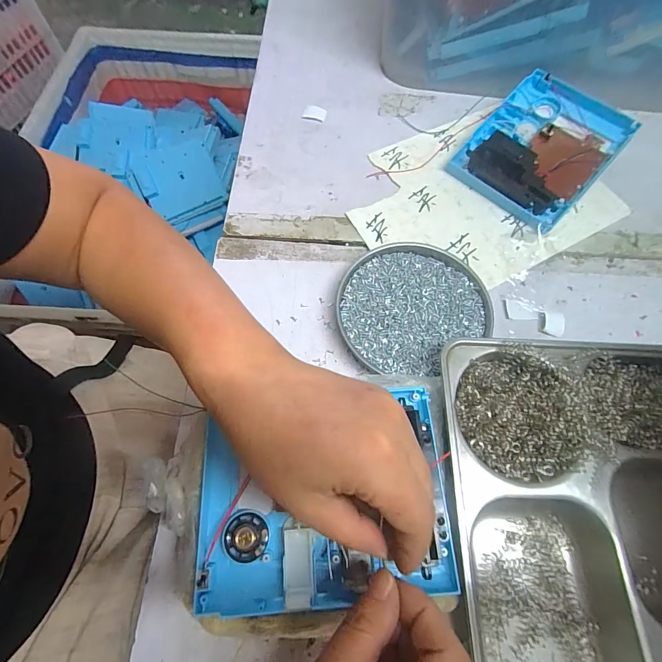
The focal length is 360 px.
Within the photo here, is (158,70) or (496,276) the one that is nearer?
(496,276)

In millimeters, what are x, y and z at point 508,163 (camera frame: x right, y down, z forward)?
(183, -172, 368)

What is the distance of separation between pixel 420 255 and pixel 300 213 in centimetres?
13.5

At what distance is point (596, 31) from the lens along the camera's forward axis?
41.3 cm

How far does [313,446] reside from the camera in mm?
155

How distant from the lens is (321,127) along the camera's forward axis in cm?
44.2

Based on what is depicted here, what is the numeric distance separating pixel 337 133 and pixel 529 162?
0.219 m

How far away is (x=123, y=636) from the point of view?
0.281 meters

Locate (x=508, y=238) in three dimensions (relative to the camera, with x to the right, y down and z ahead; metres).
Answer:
(0.186, -0.097, 0.375)

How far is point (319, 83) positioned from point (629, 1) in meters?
0.347

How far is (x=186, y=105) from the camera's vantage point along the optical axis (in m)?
1.030

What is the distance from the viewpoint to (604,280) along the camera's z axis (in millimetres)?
364

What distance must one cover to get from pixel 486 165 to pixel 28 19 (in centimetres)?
162.6

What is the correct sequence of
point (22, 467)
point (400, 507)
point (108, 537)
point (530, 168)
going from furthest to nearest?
1. point (530, 168)
2. point (108, 537)
3. point (22, 467)
4. point (400, 507)

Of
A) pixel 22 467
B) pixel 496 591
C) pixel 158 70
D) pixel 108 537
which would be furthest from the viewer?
pixel 158 70

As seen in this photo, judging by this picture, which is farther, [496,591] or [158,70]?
[158,70]

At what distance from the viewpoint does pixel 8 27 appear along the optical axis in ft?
3.624

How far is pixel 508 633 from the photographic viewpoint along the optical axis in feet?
0.793

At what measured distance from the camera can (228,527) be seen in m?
0.237

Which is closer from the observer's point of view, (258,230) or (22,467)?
(22,467)

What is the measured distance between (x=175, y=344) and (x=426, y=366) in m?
0.203

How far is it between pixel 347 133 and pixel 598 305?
33.8 centimetres

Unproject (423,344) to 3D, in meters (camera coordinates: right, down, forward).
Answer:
(0.083, 0.012, 0.320)
